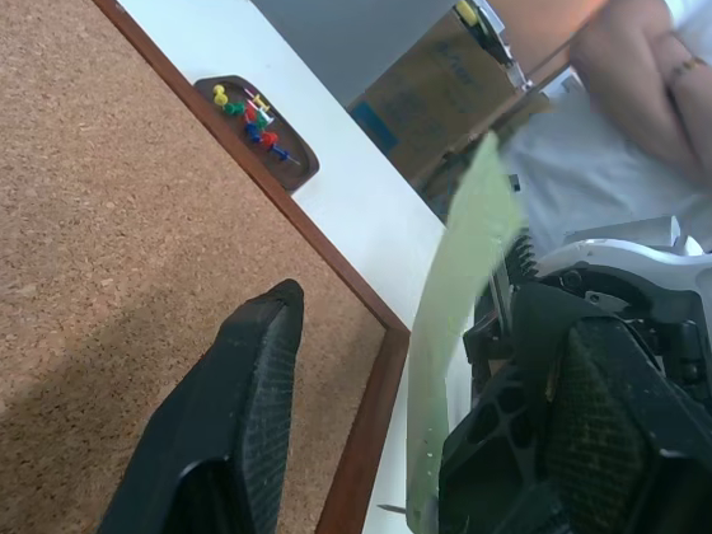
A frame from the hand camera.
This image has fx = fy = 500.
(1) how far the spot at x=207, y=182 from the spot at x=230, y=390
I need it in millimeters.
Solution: ~192 millimeters
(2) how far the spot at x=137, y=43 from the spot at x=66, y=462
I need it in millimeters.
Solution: ~223 millimeters
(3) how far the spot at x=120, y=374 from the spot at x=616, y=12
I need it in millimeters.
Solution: ~747 millimeters
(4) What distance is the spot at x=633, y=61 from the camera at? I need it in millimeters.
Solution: ~641 millimeters
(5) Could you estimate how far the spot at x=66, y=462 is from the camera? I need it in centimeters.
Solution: ~12.4 centimeters
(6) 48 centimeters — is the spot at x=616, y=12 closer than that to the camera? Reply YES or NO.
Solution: NO
